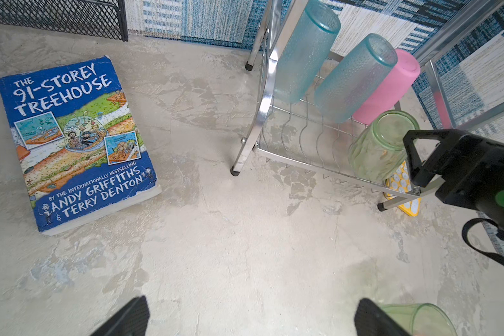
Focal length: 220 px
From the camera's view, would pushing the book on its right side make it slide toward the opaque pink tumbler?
No
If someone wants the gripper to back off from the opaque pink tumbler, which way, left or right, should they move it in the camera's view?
Left
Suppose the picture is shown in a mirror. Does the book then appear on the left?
No
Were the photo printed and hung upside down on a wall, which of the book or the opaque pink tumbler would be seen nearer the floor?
The opaque pink tumbler
